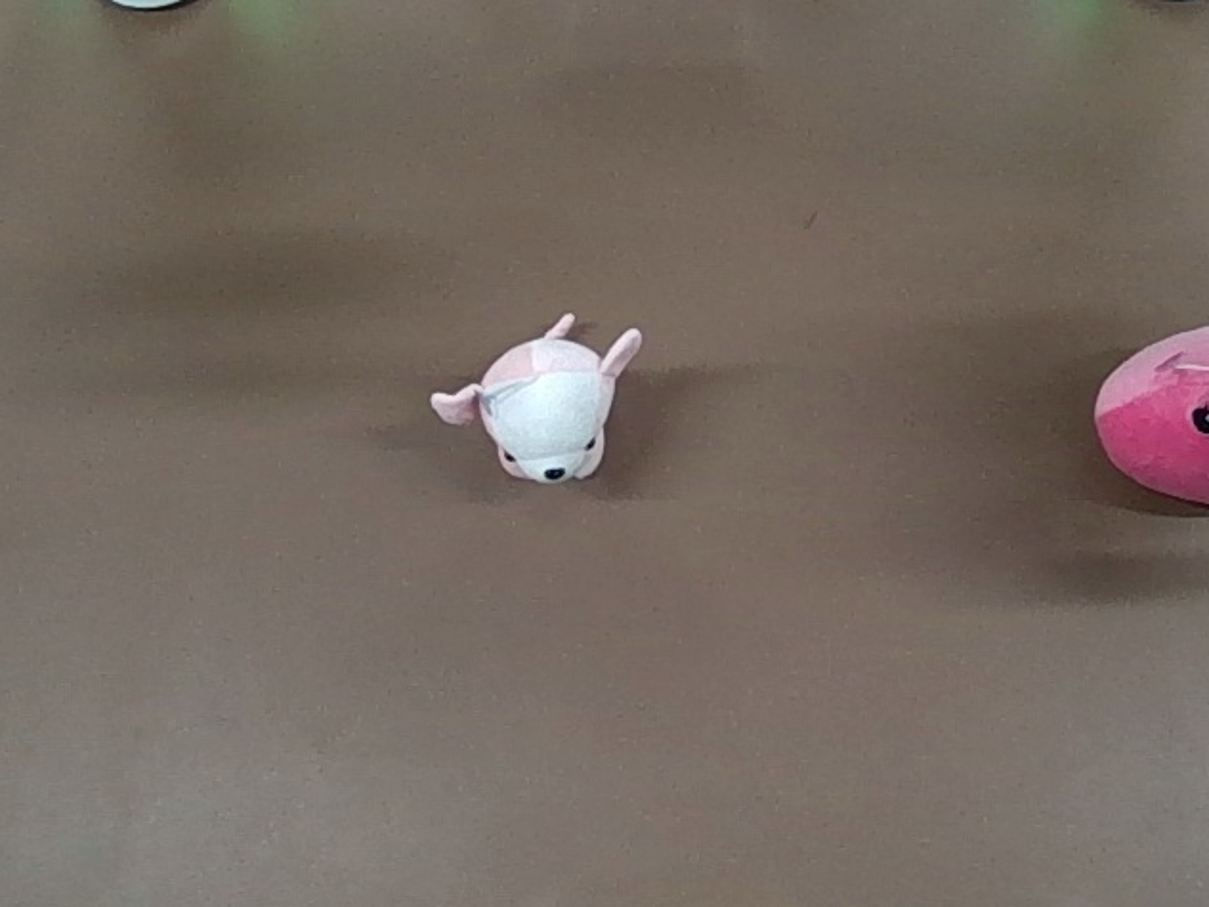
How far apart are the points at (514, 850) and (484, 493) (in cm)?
29.8
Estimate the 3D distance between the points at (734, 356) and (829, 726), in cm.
33.5
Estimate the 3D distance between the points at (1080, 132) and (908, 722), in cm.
59.2
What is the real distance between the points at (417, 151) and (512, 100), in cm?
10.8
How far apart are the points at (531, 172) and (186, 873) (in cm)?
68.4
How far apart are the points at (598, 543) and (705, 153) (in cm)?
39.9
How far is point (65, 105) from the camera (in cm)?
125.4
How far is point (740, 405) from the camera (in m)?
1.132
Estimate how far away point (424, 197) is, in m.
1.215
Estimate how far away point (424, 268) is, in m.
1.186
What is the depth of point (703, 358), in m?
1.145
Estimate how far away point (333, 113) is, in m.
1.245
